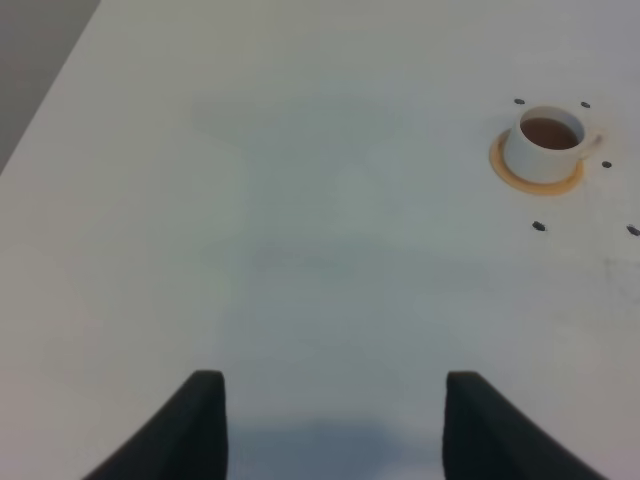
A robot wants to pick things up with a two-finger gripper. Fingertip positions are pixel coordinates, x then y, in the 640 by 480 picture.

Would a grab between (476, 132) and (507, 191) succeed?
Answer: No

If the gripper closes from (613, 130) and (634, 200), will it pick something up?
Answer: No

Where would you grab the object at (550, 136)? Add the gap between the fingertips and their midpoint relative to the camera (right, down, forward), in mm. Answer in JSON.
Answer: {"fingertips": [[492, 139], [595, 170]], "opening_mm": 76, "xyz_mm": [161, -66, 452]}

